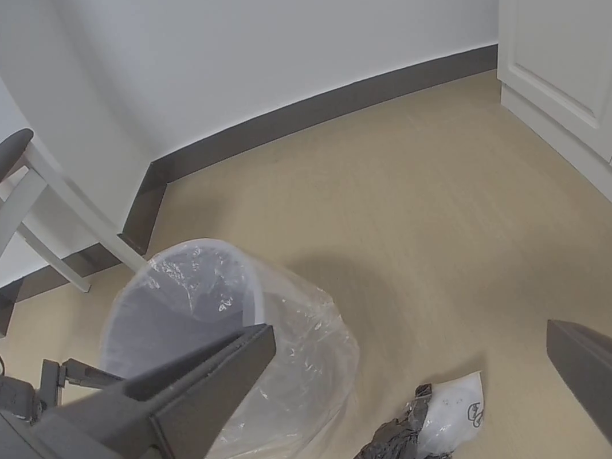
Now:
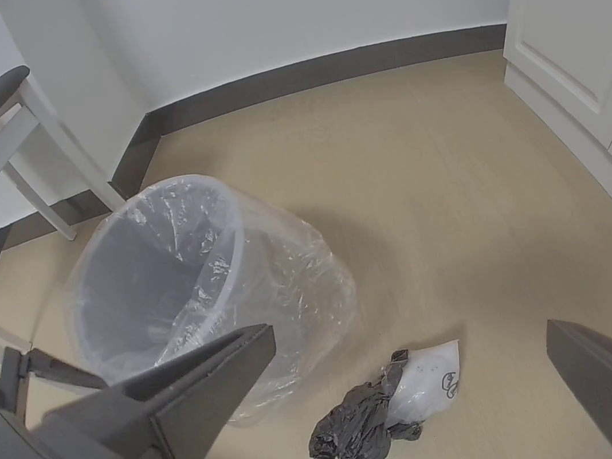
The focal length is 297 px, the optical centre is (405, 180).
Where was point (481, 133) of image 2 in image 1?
[483, 158]
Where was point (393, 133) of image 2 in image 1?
[396, 166]
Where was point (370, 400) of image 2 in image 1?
[399, 437]
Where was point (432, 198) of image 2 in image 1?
[442, 229]
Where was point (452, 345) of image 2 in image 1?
[475, 376]
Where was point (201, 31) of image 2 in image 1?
[199, 79]
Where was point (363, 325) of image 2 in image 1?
[384, 362]
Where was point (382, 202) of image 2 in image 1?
[392, 237]
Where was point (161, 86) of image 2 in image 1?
[165, 134]
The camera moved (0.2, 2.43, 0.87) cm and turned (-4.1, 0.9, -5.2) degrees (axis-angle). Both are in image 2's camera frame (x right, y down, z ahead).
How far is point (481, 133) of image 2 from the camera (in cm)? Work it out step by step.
Match in image 1: (483, 158)
Lens distortion: small
With the camera's turn undone = (483, 158) rotated by (4.1, -0.9, 5.2) degrees = (481, 144)
Parallax in y = 144 − 133 = 11 px
Pixels from centre = 144 − 180 = -36 px
Depth = (focal length × move down − pixels from centre × move ahead) ÷ parallax = (297 × 2.43 − (-36) × 0.87) ÷ 11 = (721.71 − (-31.32)) ÷ 11 = 753.03 ÷ 11 = 68.5 cm
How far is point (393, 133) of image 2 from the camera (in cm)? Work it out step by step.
Match in image 1: (396, 166)
Lens distortion: small
With the camera's turn undone = (396, 166) rotated by (4.1, -0.9, 5.2) degrees = (394, 144)
Parallax in y = 144 − 133 = 11 px
Pixels from centre = 144 − 180 = -36 px
Depth = (focal length × move down − pixels from centre × move ahead) ÷ parallax = (297 × 2.43 − (-36) × 0.87) ÷ 11 = (721.71 − (-31.32)) ÷ 11 = 753.03 ÷ 11 = 68.5 cm
